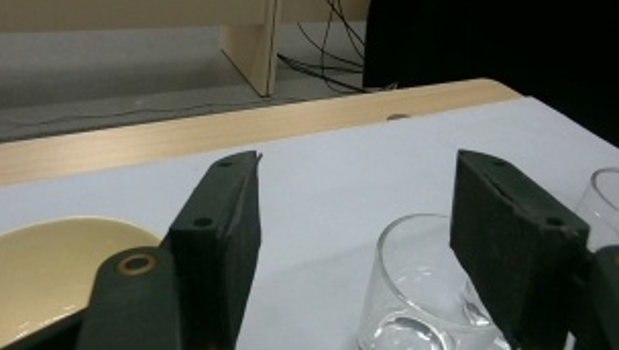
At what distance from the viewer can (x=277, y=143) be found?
17.49 inches

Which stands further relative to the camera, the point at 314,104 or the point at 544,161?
the point at 314,104

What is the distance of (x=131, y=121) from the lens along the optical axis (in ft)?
5.469

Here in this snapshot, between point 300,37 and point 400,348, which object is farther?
point 300,37

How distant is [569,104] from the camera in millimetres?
1260

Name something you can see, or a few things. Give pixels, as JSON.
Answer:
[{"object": "glass", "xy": [420, 314]}]

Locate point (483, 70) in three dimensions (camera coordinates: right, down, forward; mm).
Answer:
(596, -359, 1477)

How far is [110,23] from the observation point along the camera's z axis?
1469 millimetres

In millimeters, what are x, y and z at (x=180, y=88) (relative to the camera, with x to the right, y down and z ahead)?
(-563, -379, 1926)

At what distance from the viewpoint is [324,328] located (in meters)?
0.282

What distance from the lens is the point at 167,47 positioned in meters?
2.244

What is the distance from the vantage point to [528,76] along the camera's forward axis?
1345 mm

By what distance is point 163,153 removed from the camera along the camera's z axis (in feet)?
1.425

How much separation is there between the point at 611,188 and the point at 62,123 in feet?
5.577

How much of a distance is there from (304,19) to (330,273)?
5.338ft

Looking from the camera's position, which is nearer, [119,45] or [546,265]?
[546,265]

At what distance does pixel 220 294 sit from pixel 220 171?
2.7cm

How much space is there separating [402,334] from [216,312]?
0.531 feet
